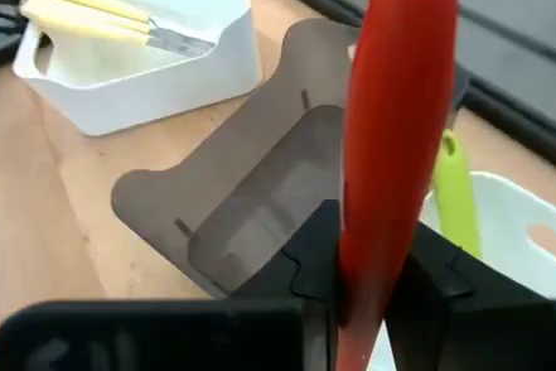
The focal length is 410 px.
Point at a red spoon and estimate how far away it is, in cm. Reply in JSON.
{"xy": [402, 75], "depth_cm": 5.0}
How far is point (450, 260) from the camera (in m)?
0.069
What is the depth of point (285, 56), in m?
0.310
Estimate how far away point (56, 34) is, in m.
0.366
